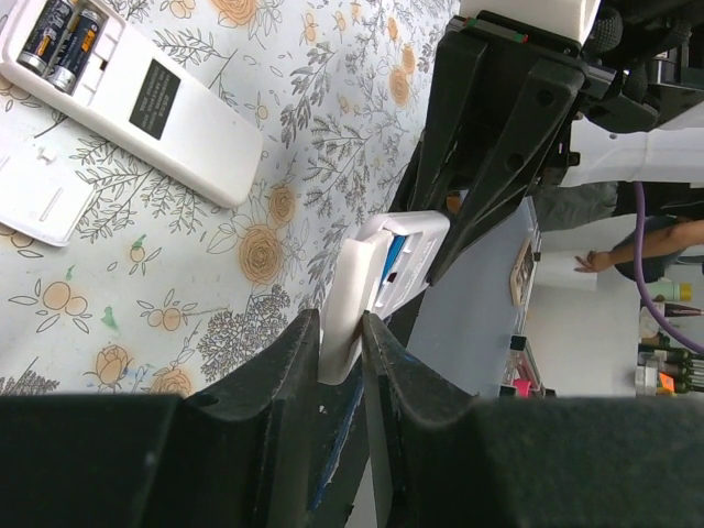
Query: The spot at pixel column 560, row 362 — depth (inches)? Answer in JSON.
Result: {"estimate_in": 83.4}
Query: Say the depth of the cover at column 33, row 193. (Unit: inches) Answer in JSON.
Result: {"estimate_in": 7.3}
Query: Which one is more distant from the lens: the spot at pixel column 635, row 180 or the spot at pixel column 461, row 35? Answer in JSON.
Result: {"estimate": "spot at pixel column 635, row 180"}
Query: From where this photo was taken, how far away is the spot at pixel column 184, row 241 (inches)? Answer in JSON.
Result: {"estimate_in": 9.8}
Query: Quick one: the spot at pixel column 581, row 338 or the spot at pixel column 377, row 380, which is farther out from the camera? Answer in JSON.
Result: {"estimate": "spot at pixel column 581, row 338"}
Query: Estimate the distance that separates the spot at pixel column 184, row 241 and the cover at column 33, row 193. (Unit: inches) Answer in JSON.
Result: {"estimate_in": 3.1}
